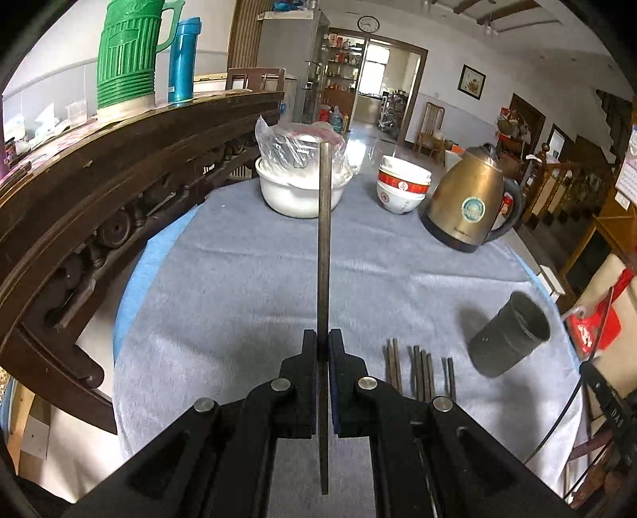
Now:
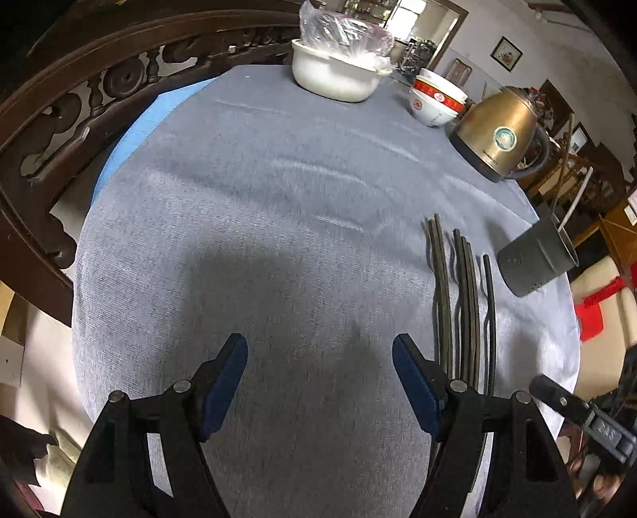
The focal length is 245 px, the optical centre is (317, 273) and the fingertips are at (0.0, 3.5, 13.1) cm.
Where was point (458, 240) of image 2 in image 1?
[417, 356]
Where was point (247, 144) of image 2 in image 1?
[227, 299]
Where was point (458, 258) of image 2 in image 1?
[416, 374]
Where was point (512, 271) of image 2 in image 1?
[480, 359]
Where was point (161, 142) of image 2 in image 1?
[158, 303]
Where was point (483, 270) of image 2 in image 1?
[447, 372]
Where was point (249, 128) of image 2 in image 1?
[227, 279]
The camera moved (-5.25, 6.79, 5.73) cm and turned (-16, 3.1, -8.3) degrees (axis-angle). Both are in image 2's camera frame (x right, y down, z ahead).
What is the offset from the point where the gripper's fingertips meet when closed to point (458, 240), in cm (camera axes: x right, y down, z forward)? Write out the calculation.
Match in image 1: (417, 356)
Lens distortion: too large to triangulate
Estimated depth ≈ 21.8 cm
Right of the camera ≈ 14.3 cm
Down from the camera ≈ -3.4 cm
Offset = (right, down, depth) − fingertips = (14.3, -3.4, 21.8) − (0.0, 3.5, 13.1) = (14.3, -6.9, 8.7) cm
Would closing now pinch that exact spot? no
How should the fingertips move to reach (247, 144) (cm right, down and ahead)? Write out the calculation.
Match in image 1: (227, 299)
Lens distortion: too large to triangulate
Estimated depth ≈ 21.0 cm
Right of the camera ≈ -6.9 cm
Down from the camera ≈ -12.7 cm
Offset = (right, down, depth) − fingertips = (-6.9, -12.7, 21.0) − (0.0, 3.5, 13.1) = (-6.9, -16.2, 7.9) cm
Would closing now pinch that exact spot? no
